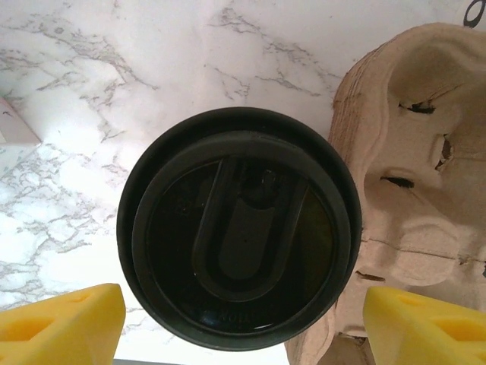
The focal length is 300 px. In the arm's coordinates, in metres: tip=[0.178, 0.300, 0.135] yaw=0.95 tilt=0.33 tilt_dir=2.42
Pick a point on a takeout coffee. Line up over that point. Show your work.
Takeout coffee: at (241, 247)
Where the gripper would land: (243, 290)
Error right in the image ≈ 0.000 m
Error up in the image ≈ 0.014 m
Image right, in the arm's axes = (cos(yaw), sin(yaw)) = (cos(0.95), sin(0.95)) = (0.582, 0.813)
Image up, in the arm's axes = (-sin(yaw), cos(yaw)) = (-0.813, 0.582)
Move = error right * image right + error up * image up = 0.000 * (0.582, 0.813) + 0.014 * (-0.813, 0.582) = (-0.011, 0.008) m
Goal = tip + move = (0.178, 0.300) + (-0.011, 0.008) = (0.167, 0.308) m
Distance to move = sqrt((-0.011)^2 + 0.008^2) = 0.014 m
Lined up before moving (within 0.02 m)? 0.014 < 0.02, so yes
